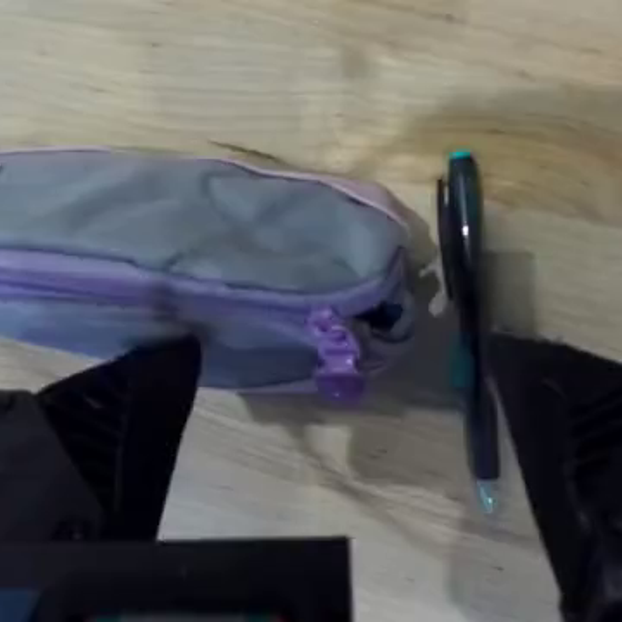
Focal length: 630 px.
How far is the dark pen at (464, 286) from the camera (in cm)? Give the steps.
True size ≈ 14.1 cm
Edges: (456, 152), (479, 499)
Size in the image = √((479 - 456)² + (499 - 152)²) = 348 px
Distance = focal length · true size / size in the image = 630 · 14.1 / 348 = 25.5 cm
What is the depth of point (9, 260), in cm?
18.2
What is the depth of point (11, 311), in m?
0.191
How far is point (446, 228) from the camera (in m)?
0.243
